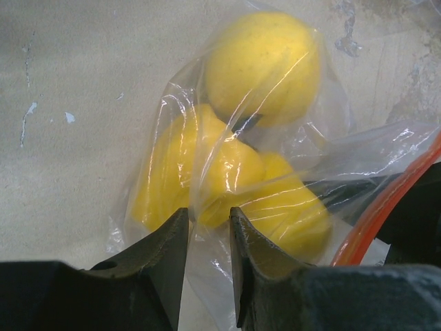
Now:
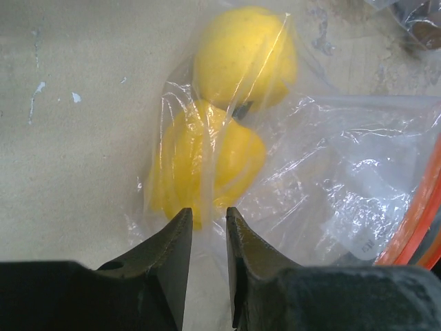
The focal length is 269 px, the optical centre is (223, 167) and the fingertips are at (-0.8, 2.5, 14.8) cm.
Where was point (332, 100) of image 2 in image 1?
[354, 109]
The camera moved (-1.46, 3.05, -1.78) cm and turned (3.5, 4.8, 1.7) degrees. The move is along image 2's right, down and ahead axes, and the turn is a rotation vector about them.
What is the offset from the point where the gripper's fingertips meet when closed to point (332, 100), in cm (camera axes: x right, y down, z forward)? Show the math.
Match in image 1: (354, 109)
Lens distortion: small
With the camera's turn undone = (354, 109) rotated by (-3.5, -4.8, -1.7) degrees = (324, 124)
Shift in y = 124 - 100 = 24 px
Pixels from centre = 124 - 167 = -43 px
Depth = (focal length * move down - pixels from centre * move ahead) / shift = (269 * 3.05 - (-43) * (-1.78)) / 24 = (820.45 - 76.54) / 24 = 743.91 / 24 = 31.0 cm
Right of the camera = (x - centre x) * depth / focal length = (332 - 223) * 31.0 / 269 = 12.6 cm
Down from the camera = (y - centre y) * depth / focal length = (100 - 167) * 31.0 / 269 = -7.7 cm
Offset = (right, down, depth) - fingertips = (12.6, -7.7, 31.0) - (-0.8, 2.5, 14.8) = (13.4, -10.2, 16.2) cm
Between the fingers? no
